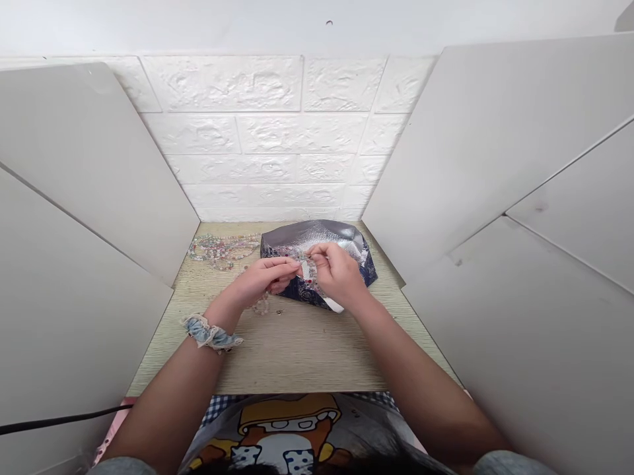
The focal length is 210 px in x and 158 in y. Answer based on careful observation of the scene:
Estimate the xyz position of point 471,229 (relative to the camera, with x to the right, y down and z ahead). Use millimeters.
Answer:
(167, -12, 263)

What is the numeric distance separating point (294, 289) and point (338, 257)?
0.125 meters

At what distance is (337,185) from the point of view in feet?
1.440

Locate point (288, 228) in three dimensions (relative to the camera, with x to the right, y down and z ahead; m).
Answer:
(-0.058, -0.023, 0.418)

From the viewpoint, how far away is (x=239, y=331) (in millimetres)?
295

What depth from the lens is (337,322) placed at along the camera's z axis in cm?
33.3

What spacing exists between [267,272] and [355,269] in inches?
4.31

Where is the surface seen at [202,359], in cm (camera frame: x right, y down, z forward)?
(-12.5, 17.9, 21.3)

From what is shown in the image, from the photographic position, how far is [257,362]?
272mm

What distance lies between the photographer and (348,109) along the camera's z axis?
12.33 inches

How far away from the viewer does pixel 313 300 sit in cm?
33.4

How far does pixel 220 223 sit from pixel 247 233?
85mm

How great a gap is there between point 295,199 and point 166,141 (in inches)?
10.27

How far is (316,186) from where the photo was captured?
43.2 centimetres

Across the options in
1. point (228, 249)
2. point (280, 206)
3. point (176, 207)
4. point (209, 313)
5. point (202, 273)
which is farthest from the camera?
point (176, 207)

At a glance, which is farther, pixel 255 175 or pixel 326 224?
pixel 326 224

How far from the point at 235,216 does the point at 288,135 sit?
25.7 centimetres

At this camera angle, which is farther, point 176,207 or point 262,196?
point 176,207

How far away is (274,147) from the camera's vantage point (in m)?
0.344

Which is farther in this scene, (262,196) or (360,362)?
(262,196)

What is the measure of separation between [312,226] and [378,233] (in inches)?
5.23

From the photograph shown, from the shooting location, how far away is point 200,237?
0.425m

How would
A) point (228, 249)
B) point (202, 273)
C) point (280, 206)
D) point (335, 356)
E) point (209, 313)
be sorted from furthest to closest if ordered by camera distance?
1. point (280, 206)
2. point (228, 249)
3. point (202, 273)
4. point (335, 356)
5. point (209, 313)
